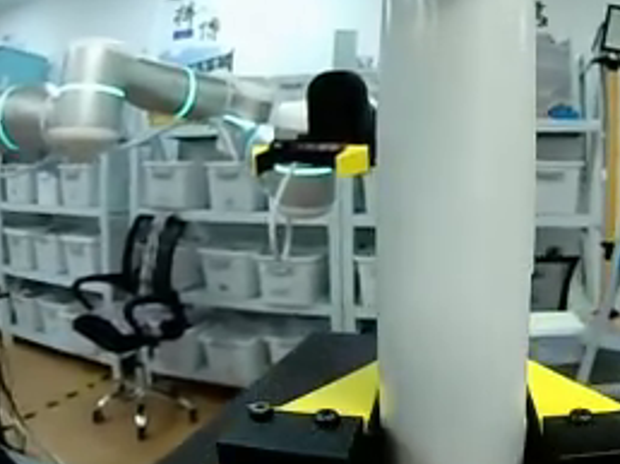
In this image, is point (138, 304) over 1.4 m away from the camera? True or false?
True.

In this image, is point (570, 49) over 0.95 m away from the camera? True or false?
True.

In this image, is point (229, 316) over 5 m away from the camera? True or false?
False.

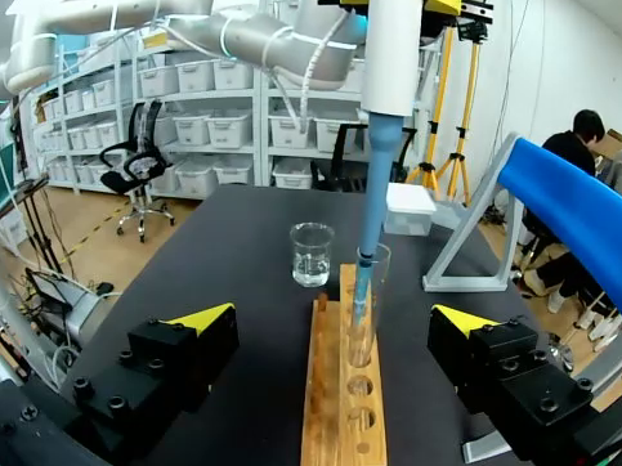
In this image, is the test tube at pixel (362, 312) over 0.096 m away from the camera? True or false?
True.

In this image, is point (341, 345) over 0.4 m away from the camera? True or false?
False.

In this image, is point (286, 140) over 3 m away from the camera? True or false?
False.

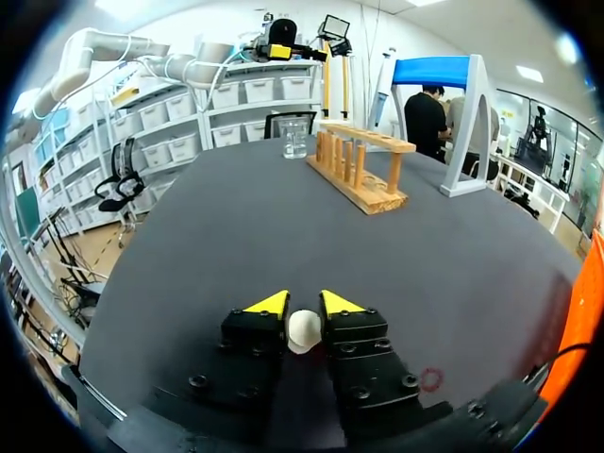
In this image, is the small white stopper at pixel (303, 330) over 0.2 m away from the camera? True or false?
False.

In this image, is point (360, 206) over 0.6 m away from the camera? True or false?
False.

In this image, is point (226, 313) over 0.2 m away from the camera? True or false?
False.

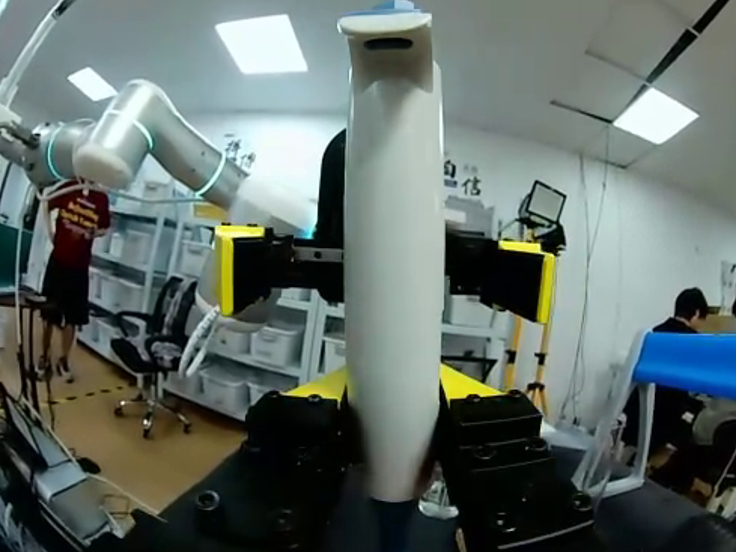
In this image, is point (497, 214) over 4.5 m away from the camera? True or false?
False.

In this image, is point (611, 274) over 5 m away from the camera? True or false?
False.

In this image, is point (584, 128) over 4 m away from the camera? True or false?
False.

